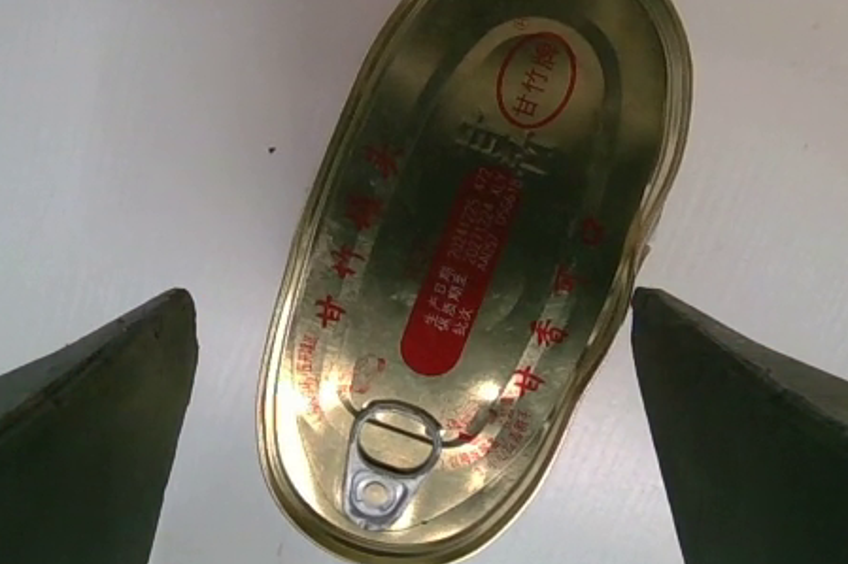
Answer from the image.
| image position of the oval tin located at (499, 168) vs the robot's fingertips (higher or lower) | higher |
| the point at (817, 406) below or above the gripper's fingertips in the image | below |
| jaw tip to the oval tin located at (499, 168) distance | 34 mm |
